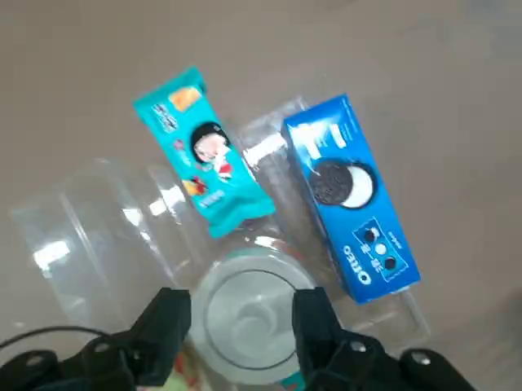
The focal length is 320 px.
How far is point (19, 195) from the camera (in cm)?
35.5
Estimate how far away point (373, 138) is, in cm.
35.3
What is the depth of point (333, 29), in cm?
35.1
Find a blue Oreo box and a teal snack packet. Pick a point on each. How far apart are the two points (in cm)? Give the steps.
Blue Oreo box: pixel (330, 155), depth ≈ 27.0 cm
Teal snack packet: pixel (176, 112), depth ≈ 23.1 cm
Difference in the image plane ≈ 12.4 cm
Depth difference = 27.0 − 23.1 = 3.9 cm
Total distance = √(difference in the image plane² + depth difference²) = √(12.4² + 3.9²) = 13.0 cm
